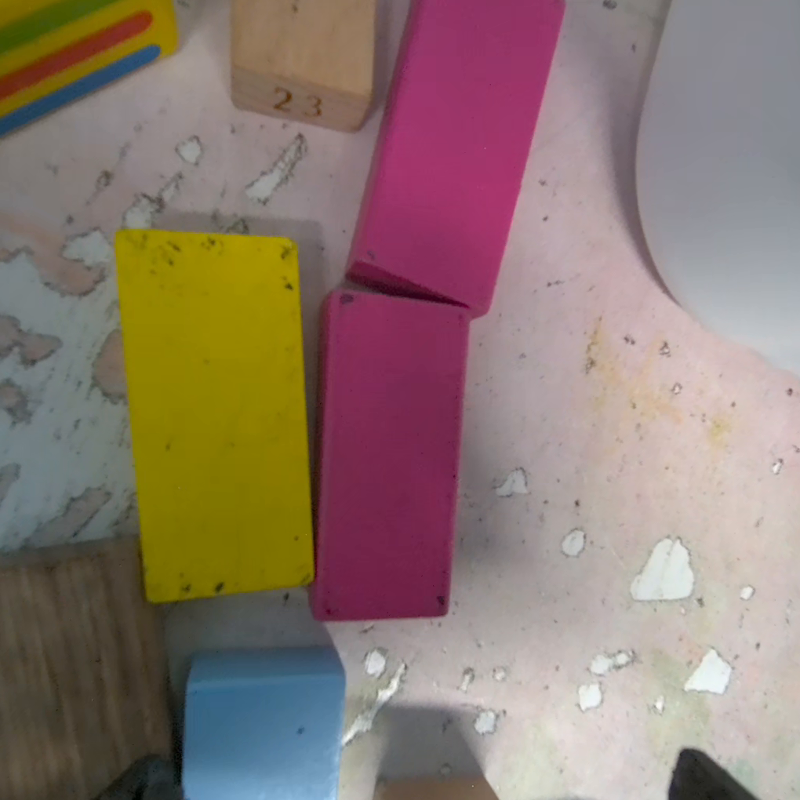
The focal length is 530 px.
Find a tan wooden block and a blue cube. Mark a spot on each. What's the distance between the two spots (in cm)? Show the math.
Tan wooden block: at (303, 0), depth ≈ 9.4 cm
Blue cube: at (260, 758), depth ≈ 10.1 cm
Gap across the image ≈ 13.1 cm
Depth gap = 10.1 - 9.4 = 0.7 cm
Distance = sqrt(gap across the image^2 + depth gap^2) = sqrt(13.1^2 + 0.7^2) = 13.1 cm
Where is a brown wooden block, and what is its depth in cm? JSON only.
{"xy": [56, 640], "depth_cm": 9.0}
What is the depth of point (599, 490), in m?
0.137
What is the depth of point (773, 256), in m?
0.095
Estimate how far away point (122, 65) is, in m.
0.093
